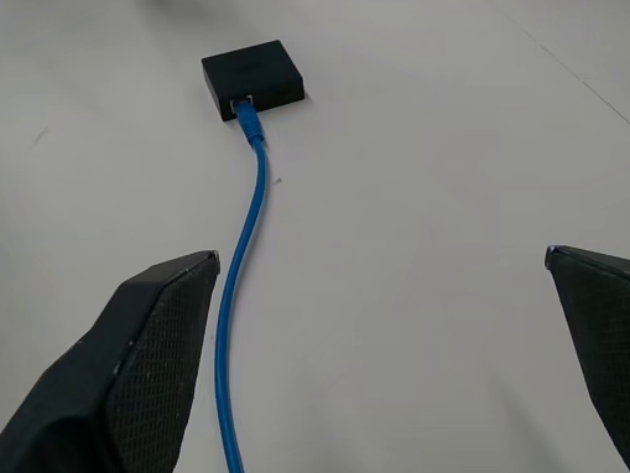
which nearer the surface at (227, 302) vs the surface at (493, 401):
the surface at (493, 401)
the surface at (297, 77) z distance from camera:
30.7 centimetres
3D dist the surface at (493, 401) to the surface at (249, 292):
11.4 centimetres
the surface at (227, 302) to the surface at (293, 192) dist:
7.7 centimetres
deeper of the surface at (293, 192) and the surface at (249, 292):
the surface at (293, 192)
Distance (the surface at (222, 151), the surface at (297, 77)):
6.9 centimetres
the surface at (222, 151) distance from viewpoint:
29.1 centimetres
